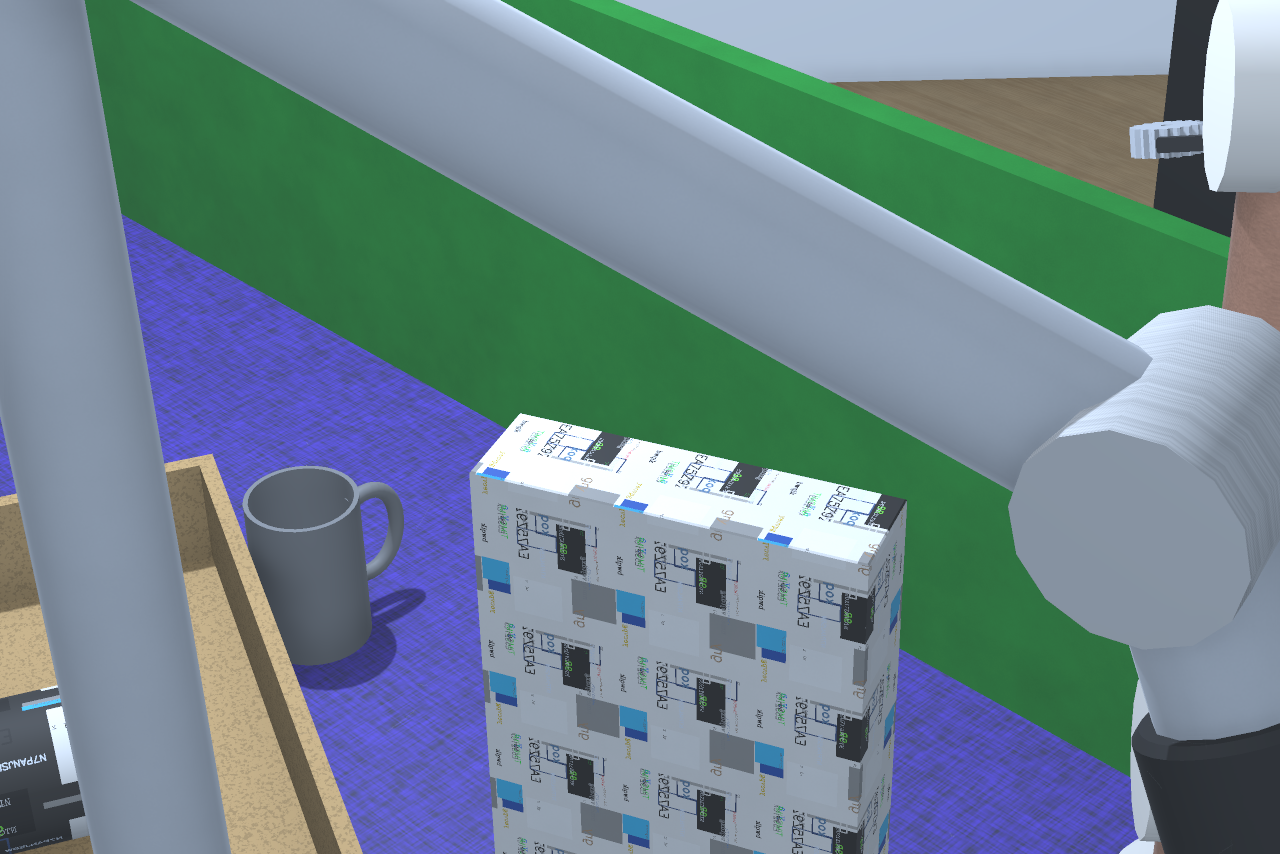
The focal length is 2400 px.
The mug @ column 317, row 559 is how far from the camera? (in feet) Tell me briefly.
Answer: Depth: 4.6 feet.
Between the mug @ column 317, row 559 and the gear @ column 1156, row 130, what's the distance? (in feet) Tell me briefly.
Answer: Around 1.9 feet.
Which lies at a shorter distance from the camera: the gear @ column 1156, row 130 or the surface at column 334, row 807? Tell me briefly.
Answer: Going with the surface at column 334, row 807.
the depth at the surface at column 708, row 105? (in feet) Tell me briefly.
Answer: Looks like 5.0 feet.
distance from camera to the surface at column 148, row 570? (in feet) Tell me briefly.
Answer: About 2.9 feet.
